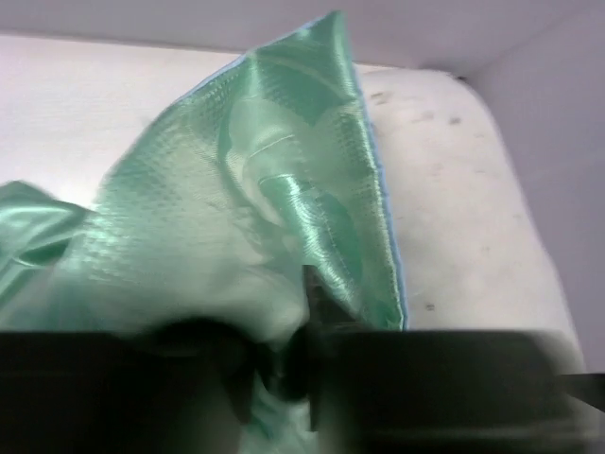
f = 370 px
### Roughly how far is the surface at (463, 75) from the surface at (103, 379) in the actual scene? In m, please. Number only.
0.890

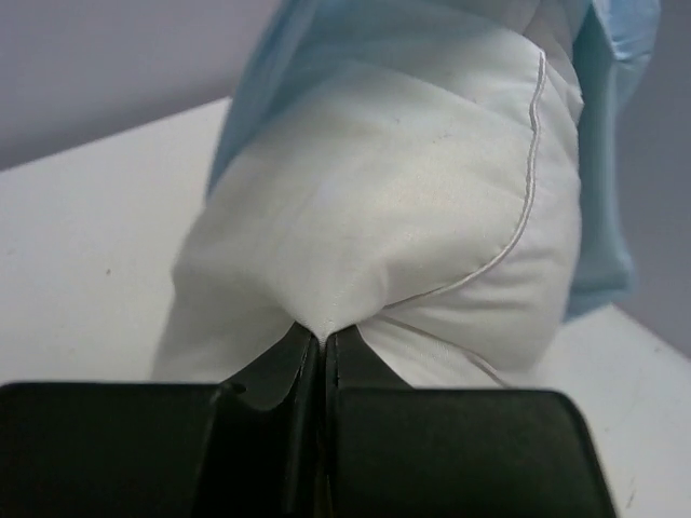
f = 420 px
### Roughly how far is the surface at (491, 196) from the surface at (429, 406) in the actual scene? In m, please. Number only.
0.143

